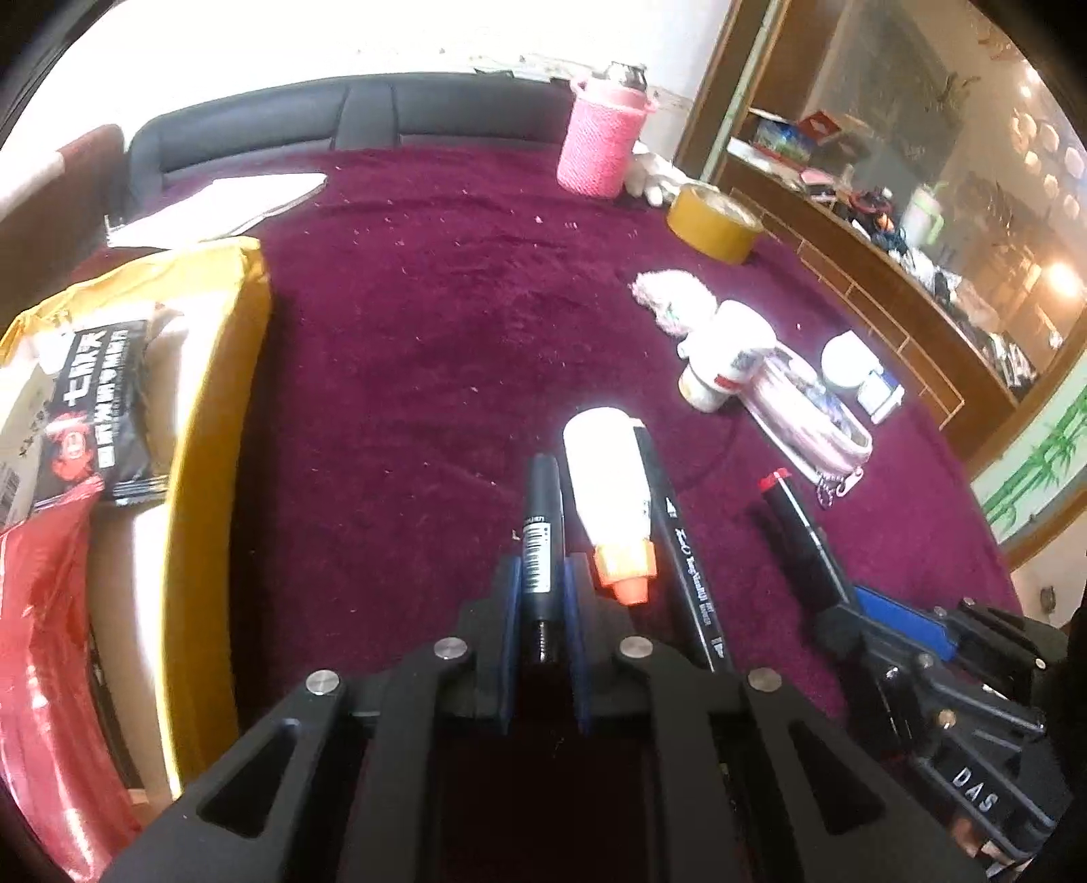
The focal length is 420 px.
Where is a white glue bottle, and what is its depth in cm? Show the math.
Position in the image: (609, 482)
Endpoints: (596, 408), (631, 605)
Span in the image = sqrt((631 - 596)^2 + (605 - 408)^2) = 200 px
Real span ≈ 7.2 cm
Depth = focal length * real span / span in the image = 420 * 7.2 / 200 = 15.1 cm
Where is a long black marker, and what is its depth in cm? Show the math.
Position in the image: (541, 534)
Endpoints: (522, 558), (563, 558)
Span in the image = 563 - 522 = 41 px
Real span ≈ 1.2 cm
Depth = focal length * real span / span in the image = 420 * 1.2 / 41 = 12.3 cm
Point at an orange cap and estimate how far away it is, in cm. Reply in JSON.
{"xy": [624, 565], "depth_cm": 13.5}
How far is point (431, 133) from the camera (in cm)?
98.6
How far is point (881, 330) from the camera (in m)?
0.741
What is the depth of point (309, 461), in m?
0.146
